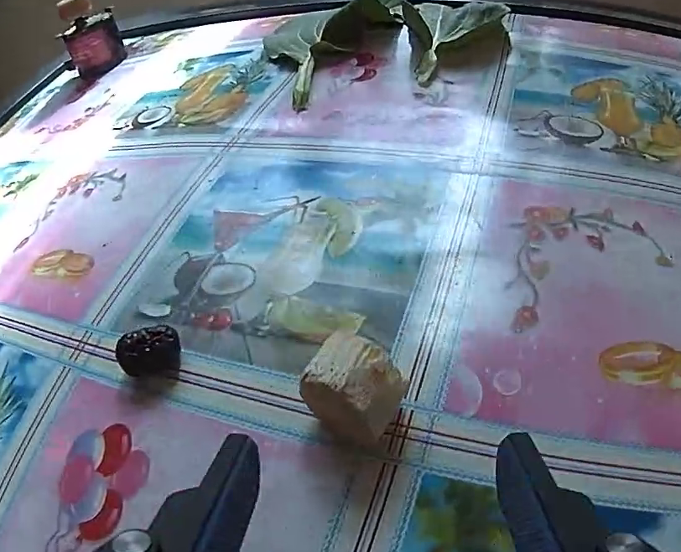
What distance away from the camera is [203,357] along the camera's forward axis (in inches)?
7.66

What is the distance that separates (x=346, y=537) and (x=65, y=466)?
4.48 inches

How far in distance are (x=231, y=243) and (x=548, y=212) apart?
5.75 inches

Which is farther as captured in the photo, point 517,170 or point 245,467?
point 517,170

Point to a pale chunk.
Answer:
(353, 387)

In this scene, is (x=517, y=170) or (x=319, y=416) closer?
(x=319, y=416)

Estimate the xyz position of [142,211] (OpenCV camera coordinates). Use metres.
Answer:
(-0.110, -0.037, 0.272)

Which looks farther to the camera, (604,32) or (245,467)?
(604,32)

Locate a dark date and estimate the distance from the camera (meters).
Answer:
[147,348], 0.183 meters

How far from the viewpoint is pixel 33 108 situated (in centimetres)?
45.5

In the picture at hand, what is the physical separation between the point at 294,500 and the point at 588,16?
0.426 meters

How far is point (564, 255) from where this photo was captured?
20.0cm

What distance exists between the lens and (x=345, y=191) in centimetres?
24.9

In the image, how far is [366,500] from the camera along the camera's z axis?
0.147m

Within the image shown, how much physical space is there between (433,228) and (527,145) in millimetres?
81

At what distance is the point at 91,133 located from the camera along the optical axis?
363 mm

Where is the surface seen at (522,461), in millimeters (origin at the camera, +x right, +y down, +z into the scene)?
(38, 38, 97)

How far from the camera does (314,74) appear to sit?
345 mm

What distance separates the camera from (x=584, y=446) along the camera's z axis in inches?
5.71

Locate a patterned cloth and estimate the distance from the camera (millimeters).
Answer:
[591,285], 187 millimeters
